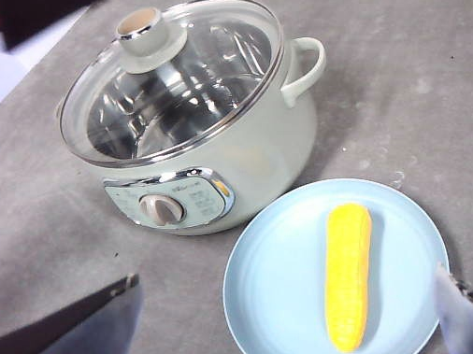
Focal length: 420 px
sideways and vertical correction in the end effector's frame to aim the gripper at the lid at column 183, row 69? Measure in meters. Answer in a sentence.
Aligning the claw with the lid at column 183, row 69 in the end effector's frame takes 0.126 m left and 0.041 m up.

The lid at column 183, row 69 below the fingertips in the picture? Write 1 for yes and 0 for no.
0.

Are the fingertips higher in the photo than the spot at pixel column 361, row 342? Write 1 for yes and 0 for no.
1.

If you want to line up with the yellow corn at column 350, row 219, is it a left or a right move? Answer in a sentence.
Compared with the jaws, the yellow corn at column 350, row 219 is off to the right.

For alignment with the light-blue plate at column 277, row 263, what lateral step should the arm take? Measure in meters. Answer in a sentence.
The lateral move that lines the hand up with the light-blue plate at column 277, row 263 is 0.014 m left.

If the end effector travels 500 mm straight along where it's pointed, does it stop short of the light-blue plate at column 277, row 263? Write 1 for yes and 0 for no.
0

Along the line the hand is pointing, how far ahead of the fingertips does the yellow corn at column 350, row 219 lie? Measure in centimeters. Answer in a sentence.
Along where the gripper points, the separation between its tips and the yellow corn at column 350, row 219 is 23.0 cm.

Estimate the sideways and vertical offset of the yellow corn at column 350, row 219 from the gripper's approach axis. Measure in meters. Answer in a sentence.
Aligning the claw with the yellow corn at column 350, row 219 in the gripper's own frame takes 0.053 m right and 0.077 m down.

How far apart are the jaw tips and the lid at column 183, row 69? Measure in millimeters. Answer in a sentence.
Measured at the fingertips, my distance to the lid at column 183, row 69 is 425 mm.

